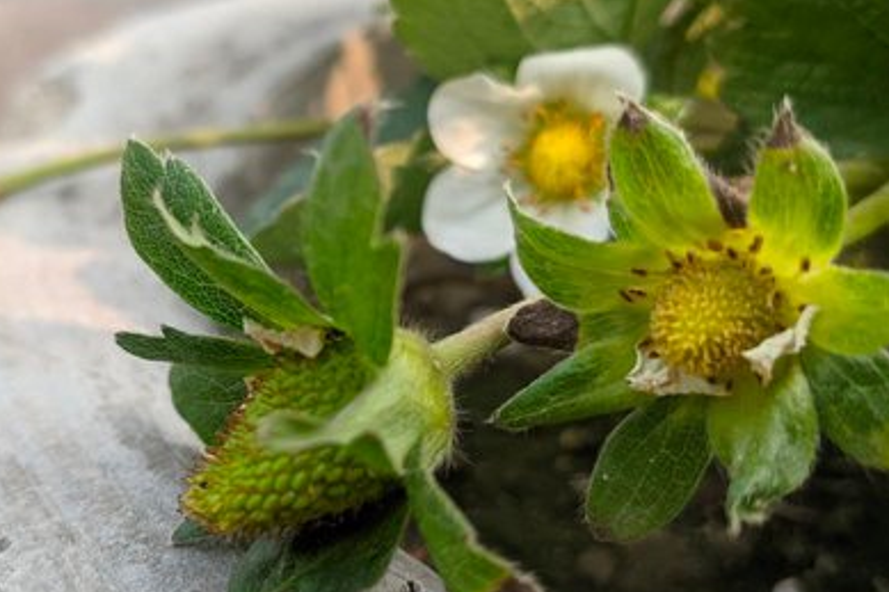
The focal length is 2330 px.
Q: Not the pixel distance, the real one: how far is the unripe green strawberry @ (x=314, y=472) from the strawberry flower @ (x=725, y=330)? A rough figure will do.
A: I'd say 3 cm.
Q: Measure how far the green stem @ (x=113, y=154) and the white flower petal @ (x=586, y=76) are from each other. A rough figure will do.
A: roughly 7 cm
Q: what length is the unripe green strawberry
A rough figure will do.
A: It comes to about 2 cm.
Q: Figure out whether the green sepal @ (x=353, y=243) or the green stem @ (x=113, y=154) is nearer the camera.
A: The green sepal is closer to the camera.
